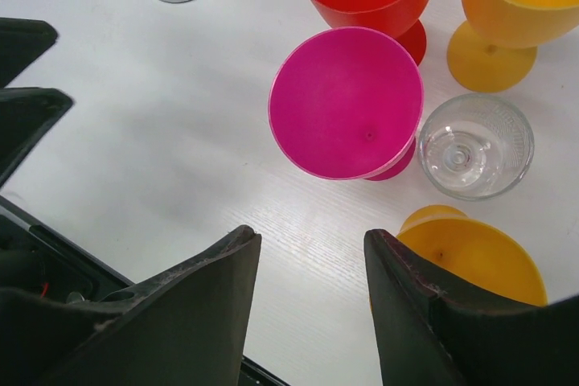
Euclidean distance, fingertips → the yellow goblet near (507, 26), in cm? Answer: It's 15.6 cm.
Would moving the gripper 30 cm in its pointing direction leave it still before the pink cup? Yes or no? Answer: No
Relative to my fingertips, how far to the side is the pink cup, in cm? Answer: For the pink cup: 2.3 cm right.
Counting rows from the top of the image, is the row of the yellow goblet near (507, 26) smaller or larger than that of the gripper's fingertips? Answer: The row number is smaller for the yellow goblet near (507, 26).
